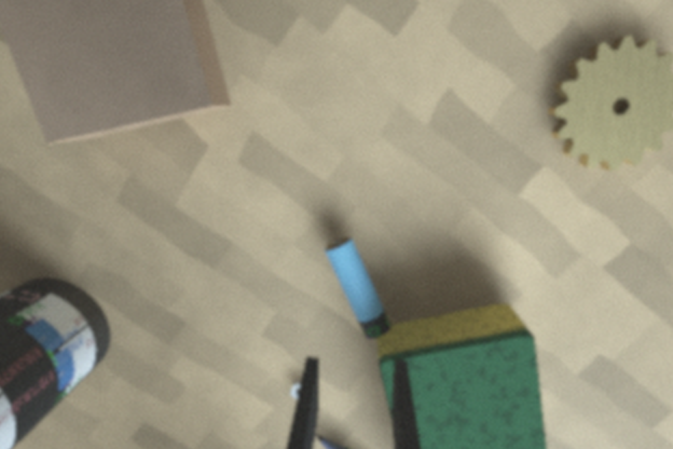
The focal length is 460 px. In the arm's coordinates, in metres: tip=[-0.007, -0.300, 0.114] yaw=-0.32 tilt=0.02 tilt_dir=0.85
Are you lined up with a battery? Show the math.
Battery: pixel (359, 288)
Where the gripper would land: (356, 300)
Gap right in the picture: about 0.001 m
Gap up in the picture: about 0.007 m
Picture right, in the arm's axes = (cos(yaw), sin(yaw)) = (cos(-0.32), sin(-0.32)) = (0.949, -0.315)
Picture up, in the arm's axes = (-sin(yaw), cos(yaw)) = (0.315, 0.949)
Move = gap right * picture right + gap up * picture up = 0.001 * (0.949, -0.315) + 0.007 * (0.315, 0.949) = (0.003, 0.006) m
Target = tip + move = (-0.007, -0.300) + (0.003, 0.006) = (-0.004, -0.294) m
Distance to move = sqrt(0.003^2 + 0.006^2) = 0.007 m
Lined up (within 0.02 m)? 0.007 < 0.02, so yes
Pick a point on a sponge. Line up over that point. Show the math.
Sponge: pixel (477, 402)
Where the gripper would land: (356, 300)
Gap right in the picture: about 0.057 m
Gap up in the picture: about -0.040 m
Picture right, in the arm's axes = (cos(yaw), sin(yaw)) = (cos(-0.32), sin(-0.32)) = (0.949, -0.315)
Picture up, in the arm's axes = (-sin(yaw), cos(yaw)) = (0.315, 0.949)
Move = gap right * picture right + gap up * picture up = 0.057 * (0.949, -0.315) + (-0.040) * (0.315, 0.949) = (0.041, -0.056) m
Target = tip + move = (-0.007, -0.300) + (0.041, -0.056) = (0.034, -0.356) m
Distance to move = sqrt(0.041^2 + (-0.056)^2) = 0.069 m
Lined up already (within 0.02 m)? 0.069 >= 0.02, so no
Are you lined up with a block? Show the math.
Block: pixel (113, 44)
Where the gripper would land: (356, 300)
Gap right in the picture: about -0.094 m
Gap up in the picture: about 0.107 m
Picture right, in the arm's axes = (cos(yaw), sin(yaw)) = (cos(-0.32), sin(-0.32)) = (0.949, -0.315)
Picture up, in the arm's axes = (-sin(yaw), cos(yaw)) = (0.315, 0.949)
Move = gap right * picture right + gap up * picture up = -0.094 * (0.949, -0.315) + 0.107 * (0.315, 0.949) = (-0.056, 0.131) m
Target = tip + move = (-0.007, -0.300) + (-0.056, 0.131) = (-0.063, -0.169) m
Distance to move = sqrt((-0.056)^2 + 0.131^2) = 0.142 m
Lined up (within 0.02 m)? 0.142 >= 0.02, so no
